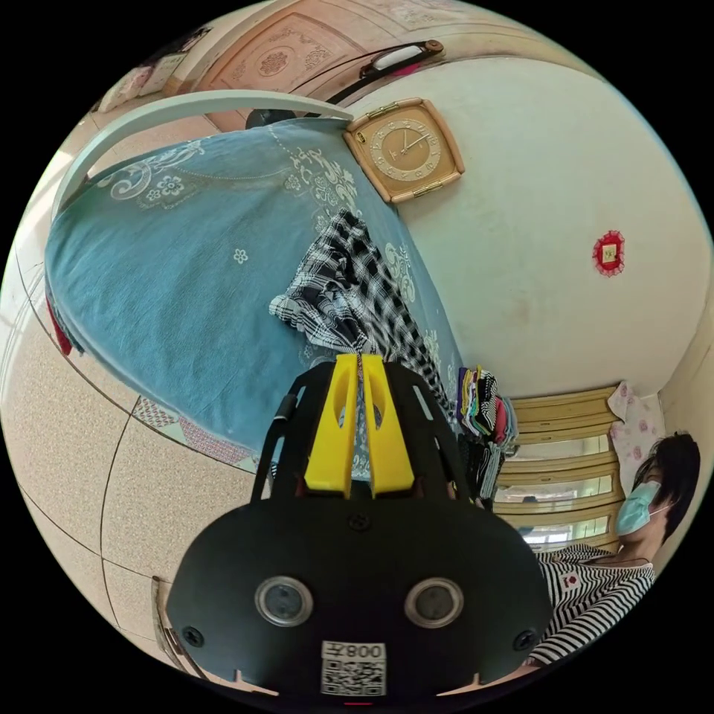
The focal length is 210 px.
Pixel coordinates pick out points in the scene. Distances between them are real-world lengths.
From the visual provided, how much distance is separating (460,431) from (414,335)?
102.4cm

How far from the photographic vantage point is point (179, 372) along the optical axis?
207 mm

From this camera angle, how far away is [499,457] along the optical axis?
1.150 m

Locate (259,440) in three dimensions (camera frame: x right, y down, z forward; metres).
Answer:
(-0.162, 0.127, 0.304)

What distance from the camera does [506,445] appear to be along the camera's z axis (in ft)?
5.449

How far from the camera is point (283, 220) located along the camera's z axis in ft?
1.183

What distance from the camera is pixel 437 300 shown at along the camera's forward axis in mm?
1218

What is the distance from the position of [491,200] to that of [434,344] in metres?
0.827

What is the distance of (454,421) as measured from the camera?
1217mm

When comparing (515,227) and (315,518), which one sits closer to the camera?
(315,518)

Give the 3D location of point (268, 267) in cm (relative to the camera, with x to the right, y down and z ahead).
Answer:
(-16.4, -17.0, 33.1)

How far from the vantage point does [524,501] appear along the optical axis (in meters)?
1.384

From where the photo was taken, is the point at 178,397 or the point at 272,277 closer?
the point at 178,397

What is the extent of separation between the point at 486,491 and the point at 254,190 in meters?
1.762

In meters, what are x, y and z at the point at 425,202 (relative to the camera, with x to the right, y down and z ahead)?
(0.336, -0.808, 0.840)

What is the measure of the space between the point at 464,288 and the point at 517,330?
0.573 m

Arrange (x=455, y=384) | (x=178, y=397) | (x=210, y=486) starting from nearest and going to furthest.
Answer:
(x=178, y=397) < (x=210, y=486) < (x=455, y=384)

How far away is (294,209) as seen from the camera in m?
0.386

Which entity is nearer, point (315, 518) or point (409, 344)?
point (315, 518)

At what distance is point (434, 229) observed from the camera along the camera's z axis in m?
0.947

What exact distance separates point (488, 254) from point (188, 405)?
4.517 ft

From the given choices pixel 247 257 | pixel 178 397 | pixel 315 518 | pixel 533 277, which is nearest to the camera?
pixel 315 518

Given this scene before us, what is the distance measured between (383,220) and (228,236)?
699 millimetres
